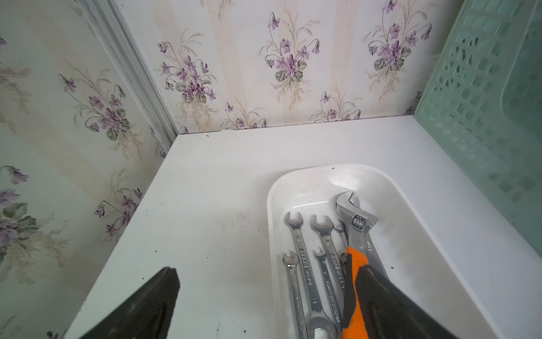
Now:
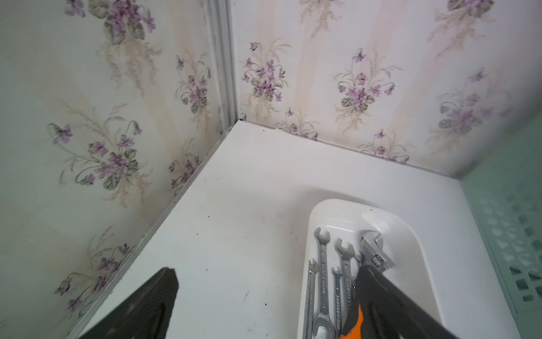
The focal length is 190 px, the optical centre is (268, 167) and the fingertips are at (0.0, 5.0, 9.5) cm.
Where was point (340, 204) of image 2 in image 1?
[300, 176]
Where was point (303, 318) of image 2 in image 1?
[293, 328]
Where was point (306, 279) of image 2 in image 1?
[280, 279]
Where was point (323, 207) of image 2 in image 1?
[281, 187]
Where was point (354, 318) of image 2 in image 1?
[351, 301]
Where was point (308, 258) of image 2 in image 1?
[280, 251]
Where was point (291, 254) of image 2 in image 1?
[263, 255]
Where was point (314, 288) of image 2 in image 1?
[298, 283]
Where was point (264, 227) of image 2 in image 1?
[225, 237]
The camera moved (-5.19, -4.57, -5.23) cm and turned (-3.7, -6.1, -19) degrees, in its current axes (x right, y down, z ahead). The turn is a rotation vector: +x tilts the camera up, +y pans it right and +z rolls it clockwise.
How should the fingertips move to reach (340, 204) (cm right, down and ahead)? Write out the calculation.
Same point in image 1: (300, 176)
Lens distortion: small
Without the rotation = (300, 176) rotated by (3.7, 6.1, 19) degrees = (318, 178)
Shift in y = 178 − 204 = -26 px
Pixels from centre = 178 − 167 = 11 px
Depth = (focal length × move down − pixels from centre × move ahead) / shift = (190 × (-4.57) − 11 × (-5.23)) / (-26) = (-868.3 − (-57.53)) / (-26) = -810.77 / (-26) = 31.2 cm
Right of the camera ≈ 11.8 cm
Down from the camera ≈ 5.8 cm
Offset = (right, down, depth) − fingertips = (11.8, 5.8, 31.2) − (0.0, 5.0, 9.5) = (11.8, 0.8, 21.7) cm
Would the fingertips close on that exact spot? no
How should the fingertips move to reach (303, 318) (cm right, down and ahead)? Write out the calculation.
Same point in image 1: (293, 328)
Lens distortion: small
Without the rotation = (293, 328) rotated by (3.7, 6.1, 19) degrees = (262, 311)
Shift in x = 262 − 303 = -41 px
Pixels from centre = 262 − 268 = -6 px
Depth = (focal length × move right − pixels from centre × move ahead) / shift = (190 × (-5.19) − (-6) × (-5.23)) / (-41) = (-986.1 − 31.38) / (-41) = -1017.48 / (-41) = 24.8 cm
Right of the camera ≈ 4.6 cm
Down from the camera ≈ 18.5 cm
Offset = (right, down, depth) − fingertips = (4.6, 18.5, 24.8) − (0.0, 5.0, 9.5) = (4.6, 13.5, 15.3) cm
Would the fingertips close on that exact spot? no
